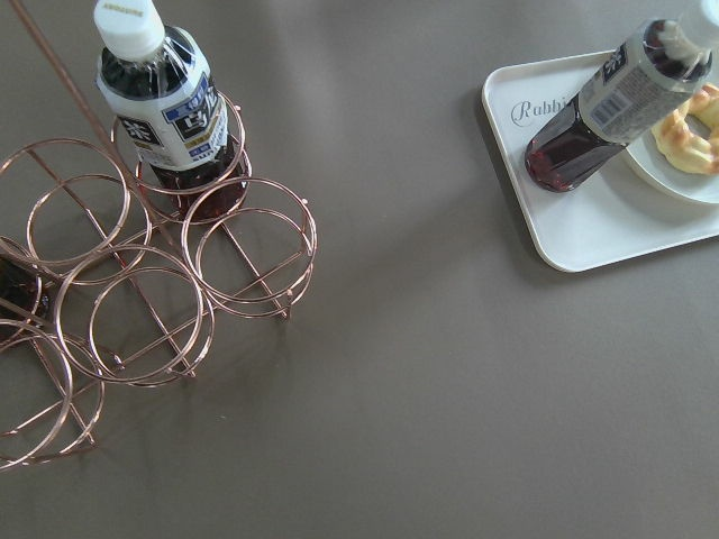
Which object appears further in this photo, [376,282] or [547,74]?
[547,74]

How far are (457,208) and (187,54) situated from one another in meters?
0.28

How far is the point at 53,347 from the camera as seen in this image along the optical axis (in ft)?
1.34

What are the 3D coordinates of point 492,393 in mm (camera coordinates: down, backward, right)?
(105, -451, 114)

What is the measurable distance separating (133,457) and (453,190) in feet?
1.17

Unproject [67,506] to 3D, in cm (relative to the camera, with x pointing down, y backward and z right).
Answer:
(17.3, -38.3, -21.5)

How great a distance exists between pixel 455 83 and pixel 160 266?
33.7cm

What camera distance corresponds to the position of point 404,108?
0.52 m

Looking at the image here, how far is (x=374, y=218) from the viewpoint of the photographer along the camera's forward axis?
0.48m

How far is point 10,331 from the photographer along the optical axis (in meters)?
0.41

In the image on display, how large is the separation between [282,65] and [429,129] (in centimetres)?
15.6

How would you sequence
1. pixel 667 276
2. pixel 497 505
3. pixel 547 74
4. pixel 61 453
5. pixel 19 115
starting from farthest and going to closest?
pixel 547 74
pixel 667 276
pixel 19 115
pixel 497 505
pixel 61 453

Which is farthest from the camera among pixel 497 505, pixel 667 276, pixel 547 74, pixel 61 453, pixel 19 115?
pixel 547 74

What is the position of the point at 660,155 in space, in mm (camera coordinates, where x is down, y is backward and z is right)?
(-121, -536, 308)

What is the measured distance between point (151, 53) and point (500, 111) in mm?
361

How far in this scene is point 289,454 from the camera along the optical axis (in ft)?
1.36

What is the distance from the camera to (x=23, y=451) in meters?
0.39

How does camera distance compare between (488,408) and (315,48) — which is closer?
(488,408)

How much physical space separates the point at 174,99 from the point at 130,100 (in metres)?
0.02

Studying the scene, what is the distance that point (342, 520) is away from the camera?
0.41 metres

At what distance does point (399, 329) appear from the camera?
45.4 centimetres

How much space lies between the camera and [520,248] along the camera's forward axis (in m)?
0.49
